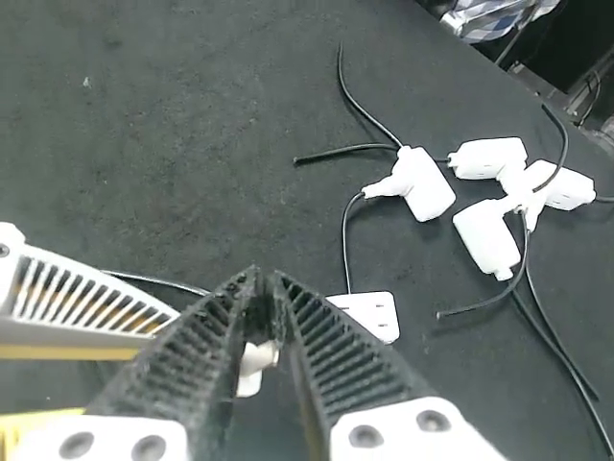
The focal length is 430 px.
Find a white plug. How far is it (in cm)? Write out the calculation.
Position in the image: (416, 180)
Edges: (392, 171), (440, 215)
Span in pixels = sqrt((440 - 392)**2 + (215 - 171)**2) = 65 px
Physical span ~ 4.8 cm
Distance = focal length * physical span / span in pixels = 430 * 4.8 / 65 = 31.8 cm
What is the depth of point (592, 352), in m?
0.311
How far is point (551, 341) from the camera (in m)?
0.308
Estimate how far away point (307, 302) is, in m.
0.113
